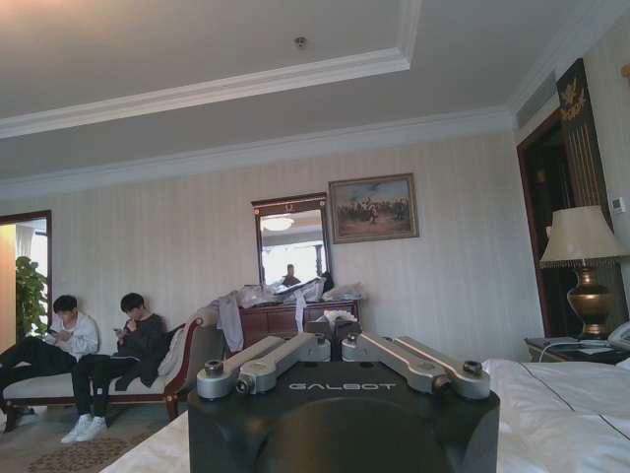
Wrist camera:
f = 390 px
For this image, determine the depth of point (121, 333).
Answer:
365.1 centimetres
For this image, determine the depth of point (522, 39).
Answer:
254.3 centimetres
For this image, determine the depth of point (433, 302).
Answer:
352.2 centimetres
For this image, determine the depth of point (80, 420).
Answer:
306.2 centimetres
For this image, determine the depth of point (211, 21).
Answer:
229.0 centimetres
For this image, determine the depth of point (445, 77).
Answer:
295.3 centimetres
